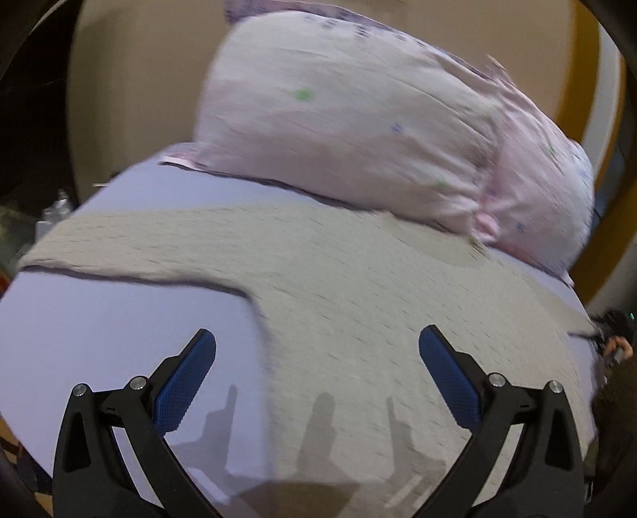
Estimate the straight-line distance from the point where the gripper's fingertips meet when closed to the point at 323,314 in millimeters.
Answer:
97

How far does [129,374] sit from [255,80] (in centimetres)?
38.1

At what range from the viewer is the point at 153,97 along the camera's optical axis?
405mm

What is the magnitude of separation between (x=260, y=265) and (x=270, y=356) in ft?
0.33

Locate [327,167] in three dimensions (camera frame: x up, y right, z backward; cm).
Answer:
(14.1, 1.7, -33.8)

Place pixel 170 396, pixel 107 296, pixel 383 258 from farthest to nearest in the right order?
pixel 383 258 → pixel 107 296 → pixel 170 396

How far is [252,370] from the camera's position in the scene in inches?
6.67

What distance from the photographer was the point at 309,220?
336 millimetres

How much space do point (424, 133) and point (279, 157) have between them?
22.1 cm

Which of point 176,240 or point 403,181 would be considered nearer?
point 176,240

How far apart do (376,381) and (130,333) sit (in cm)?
20.8

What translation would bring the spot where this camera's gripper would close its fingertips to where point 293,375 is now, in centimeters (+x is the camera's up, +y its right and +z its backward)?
(-4.8, -1.6, -4.5)

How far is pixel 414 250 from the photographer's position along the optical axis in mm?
351

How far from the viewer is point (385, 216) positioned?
1.267 feet

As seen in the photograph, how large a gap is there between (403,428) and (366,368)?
6.2 cm

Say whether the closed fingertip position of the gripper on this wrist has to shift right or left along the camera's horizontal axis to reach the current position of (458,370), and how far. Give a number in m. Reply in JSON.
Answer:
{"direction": "right", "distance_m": 0.054}

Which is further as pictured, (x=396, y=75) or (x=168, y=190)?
(x=168, y=190)

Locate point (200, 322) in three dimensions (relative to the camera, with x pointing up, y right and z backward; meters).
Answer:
(-0.046, -0.094, -0.187)

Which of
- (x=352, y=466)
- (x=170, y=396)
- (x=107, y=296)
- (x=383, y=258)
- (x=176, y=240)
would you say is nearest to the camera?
(x=170, y=396)

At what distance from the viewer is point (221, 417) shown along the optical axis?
135mm

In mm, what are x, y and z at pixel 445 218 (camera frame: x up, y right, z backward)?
(83, 229, -387)

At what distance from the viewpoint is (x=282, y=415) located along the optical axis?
0.488 feet

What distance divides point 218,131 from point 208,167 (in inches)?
2.64

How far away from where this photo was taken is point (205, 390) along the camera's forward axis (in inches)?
5.76

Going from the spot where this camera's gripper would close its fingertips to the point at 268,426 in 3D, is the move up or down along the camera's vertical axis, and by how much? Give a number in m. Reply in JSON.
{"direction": "down", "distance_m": 0.073}

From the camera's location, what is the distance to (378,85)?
0.27 metres
